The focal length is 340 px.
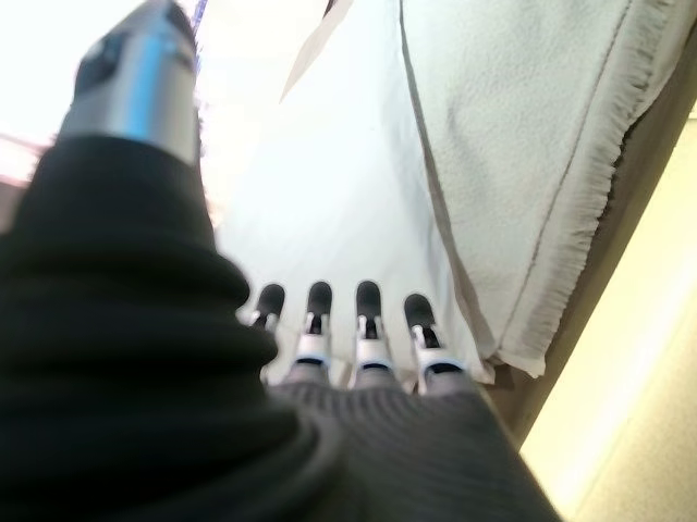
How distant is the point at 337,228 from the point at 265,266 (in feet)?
0.880

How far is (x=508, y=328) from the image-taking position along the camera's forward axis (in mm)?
460

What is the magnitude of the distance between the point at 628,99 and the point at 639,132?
4.6cm

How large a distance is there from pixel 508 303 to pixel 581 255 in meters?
0.113

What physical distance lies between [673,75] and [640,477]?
534 mm

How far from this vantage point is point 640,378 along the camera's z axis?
50.5 cm

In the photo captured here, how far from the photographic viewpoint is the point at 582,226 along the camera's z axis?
45.7cm

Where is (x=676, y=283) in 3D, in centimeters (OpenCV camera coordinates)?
(51.2, 6.1, 50.6)

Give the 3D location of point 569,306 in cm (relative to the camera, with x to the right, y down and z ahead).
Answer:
(32.7, 8.6, 46.4)

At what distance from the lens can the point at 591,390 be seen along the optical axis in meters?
0.501

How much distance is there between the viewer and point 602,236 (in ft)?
1.514

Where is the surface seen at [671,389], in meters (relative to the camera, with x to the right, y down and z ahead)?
(0.475, 0.203, 0.475)

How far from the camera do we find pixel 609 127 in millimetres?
445

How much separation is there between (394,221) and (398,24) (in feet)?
1.392

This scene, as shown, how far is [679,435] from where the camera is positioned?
45.2cm

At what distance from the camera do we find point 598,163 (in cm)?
44.8

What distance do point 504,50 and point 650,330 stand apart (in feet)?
1.504

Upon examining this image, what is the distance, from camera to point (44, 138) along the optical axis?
1.876 meters
